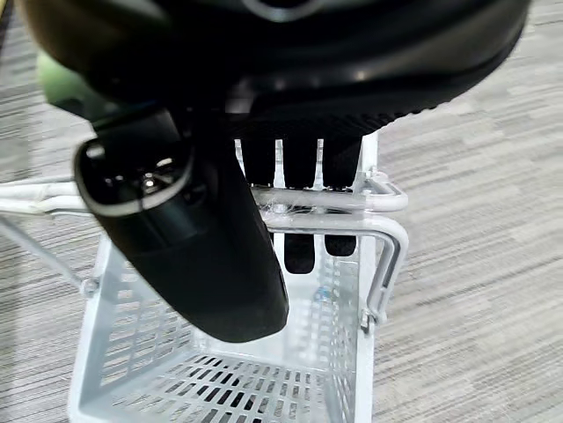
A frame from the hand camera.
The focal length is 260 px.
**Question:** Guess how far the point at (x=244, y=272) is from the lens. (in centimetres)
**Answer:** about 6.9 centimetres

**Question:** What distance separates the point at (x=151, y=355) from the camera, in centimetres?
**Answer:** about 32.5 centimetres

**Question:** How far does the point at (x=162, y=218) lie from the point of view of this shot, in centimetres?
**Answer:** about 5.2 centimetres

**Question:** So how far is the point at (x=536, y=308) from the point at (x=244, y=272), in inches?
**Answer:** about 31.1 inches

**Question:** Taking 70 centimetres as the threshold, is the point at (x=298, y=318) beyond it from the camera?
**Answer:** no

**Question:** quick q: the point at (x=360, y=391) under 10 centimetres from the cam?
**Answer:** no

